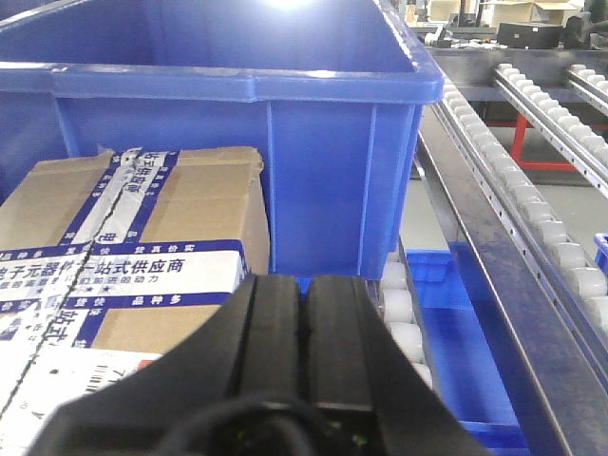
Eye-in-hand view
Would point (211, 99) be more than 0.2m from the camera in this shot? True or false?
True
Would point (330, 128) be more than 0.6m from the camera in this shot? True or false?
False
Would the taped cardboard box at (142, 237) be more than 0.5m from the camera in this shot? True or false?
False
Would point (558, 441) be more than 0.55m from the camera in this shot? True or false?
False
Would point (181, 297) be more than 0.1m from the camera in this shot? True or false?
True
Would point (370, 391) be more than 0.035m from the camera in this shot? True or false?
True
